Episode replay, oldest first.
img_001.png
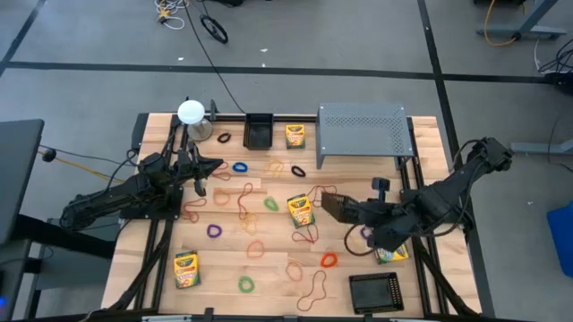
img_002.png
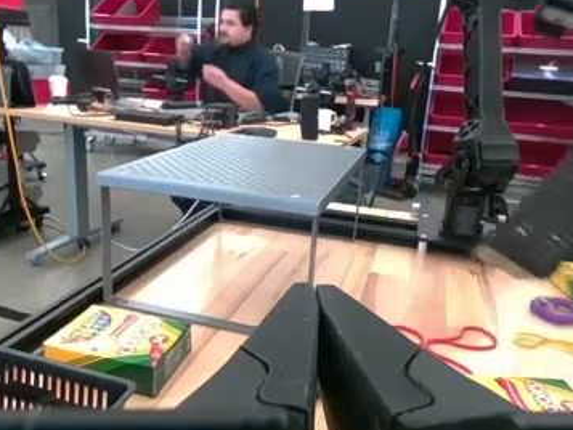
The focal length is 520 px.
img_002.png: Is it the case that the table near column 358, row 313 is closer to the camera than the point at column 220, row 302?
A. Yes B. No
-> A
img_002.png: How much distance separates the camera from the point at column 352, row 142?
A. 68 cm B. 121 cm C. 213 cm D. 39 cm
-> C
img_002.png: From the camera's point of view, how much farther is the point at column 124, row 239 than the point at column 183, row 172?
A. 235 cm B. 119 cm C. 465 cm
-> A
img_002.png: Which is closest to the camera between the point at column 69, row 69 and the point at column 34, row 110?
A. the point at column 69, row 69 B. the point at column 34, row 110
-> B
